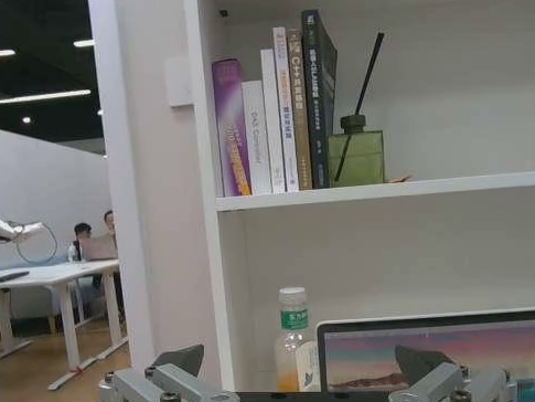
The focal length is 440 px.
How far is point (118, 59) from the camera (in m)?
0.828
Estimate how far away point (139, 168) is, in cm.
85.9
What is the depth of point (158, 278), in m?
0.882
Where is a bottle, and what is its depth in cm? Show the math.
Position in the image: (292, 297)
Endpoints: (277, 339), (310, 339)
Size in pixels = 310 − 277 = 33 px
Physical size ≈ 4.9 cm
Depth = focal length × physical size / size in pixels = 440 × 4.9 / 33 = 65.3 cm
